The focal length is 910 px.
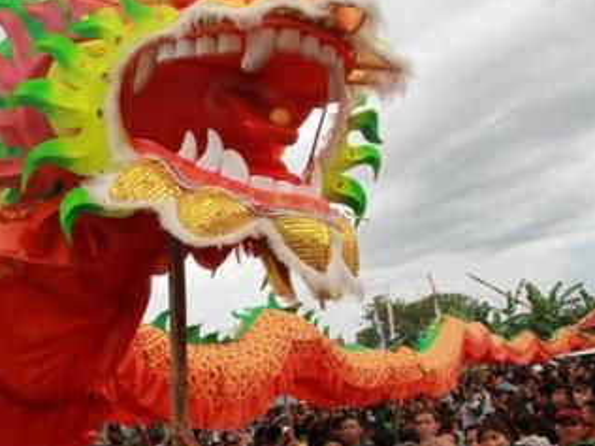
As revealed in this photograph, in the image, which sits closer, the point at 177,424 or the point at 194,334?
the point at 177,424

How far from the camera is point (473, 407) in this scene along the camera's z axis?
41.3 ft

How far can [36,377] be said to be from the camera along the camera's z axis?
3.05m

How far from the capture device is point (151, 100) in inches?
111

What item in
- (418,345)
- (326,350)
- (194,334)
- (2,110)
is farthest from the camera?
(418,345)

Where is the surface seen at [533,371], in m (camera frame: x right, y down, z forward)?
(4.95, 3.12, 19.03)

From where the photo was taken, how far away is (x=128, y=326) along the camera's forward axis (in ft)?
10.6

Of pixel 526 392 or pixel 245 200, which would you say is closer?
pixel 245 200

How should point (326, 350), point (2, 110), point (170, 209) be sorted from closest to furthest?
point (170, 209) < point (2, 110) < point (326, 350)

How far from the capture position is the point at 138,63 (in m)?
2.65

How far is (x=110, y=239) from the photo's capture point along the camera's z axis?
292cm

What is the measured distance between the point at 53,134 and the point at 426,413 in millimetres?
3804

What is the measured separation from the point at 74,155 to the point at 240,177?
0.48m

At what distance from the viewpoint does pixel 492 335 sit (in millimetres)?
16447

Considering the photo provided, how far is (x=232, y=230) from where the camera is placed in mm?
2447

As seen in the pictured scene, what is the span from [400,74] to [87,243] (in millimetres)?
1132

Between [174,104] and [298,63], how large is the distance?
1.33ft

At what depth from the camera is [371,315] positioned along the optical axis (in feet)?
140

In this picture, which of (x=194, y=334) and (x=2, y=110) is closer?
(x=2, y=110)

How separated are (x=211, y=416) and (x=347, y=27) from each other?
537 centimetres

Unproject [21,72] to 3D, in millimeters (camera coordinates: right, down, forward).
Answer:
(-908, -495, 2984)

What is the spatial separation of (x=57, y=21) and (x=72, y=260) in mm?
773

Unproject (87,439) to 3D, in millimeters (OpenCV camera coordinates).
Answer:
(-844, 869, 3601)
